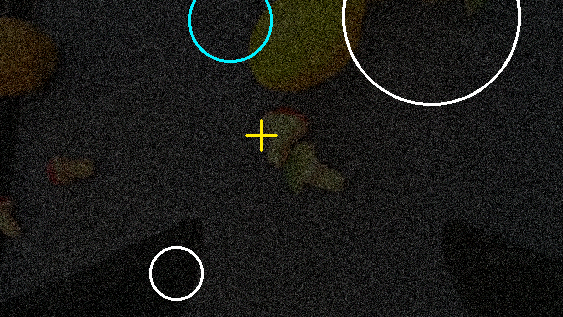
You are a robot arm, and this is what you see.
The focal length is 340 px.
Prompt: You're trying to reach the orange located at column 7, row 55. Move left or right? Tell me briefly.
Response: Going by the photo, left.

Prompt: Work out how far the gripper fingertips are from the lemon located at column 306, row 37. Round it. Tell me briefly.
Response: 11 centimetres in a straight line.

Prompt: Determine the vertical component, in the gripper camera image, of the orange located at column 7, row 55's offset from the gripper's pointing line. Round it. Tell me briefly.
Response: Around 5 centimetres up, I think.

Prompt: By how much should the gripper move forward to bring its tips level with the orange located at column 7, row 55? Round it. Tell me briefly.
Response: 19 centimetres in the pointing direction.

